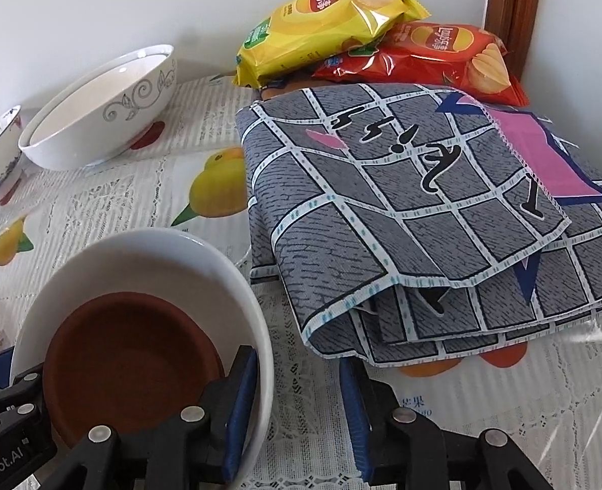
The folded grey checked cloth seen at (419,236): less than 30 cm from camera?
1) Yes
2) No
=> 1) Yes
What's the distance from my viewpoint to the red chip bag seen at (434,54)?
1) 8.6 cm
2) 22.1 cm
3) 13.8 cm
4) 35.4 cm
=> 2) 22.1 cm
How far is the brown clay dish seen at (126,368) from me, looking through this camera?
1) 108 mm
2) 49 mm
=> 1) 108 mm
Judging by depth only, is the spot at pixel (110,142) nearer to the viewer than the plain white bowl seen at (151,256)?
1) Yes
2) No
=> 2) No
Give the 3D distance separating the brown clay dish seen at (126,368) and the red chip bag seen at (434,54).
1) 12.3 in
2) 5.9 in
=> 1) 12.3 in
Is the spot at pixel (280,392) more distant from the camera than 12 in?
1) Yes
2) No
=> 2) No
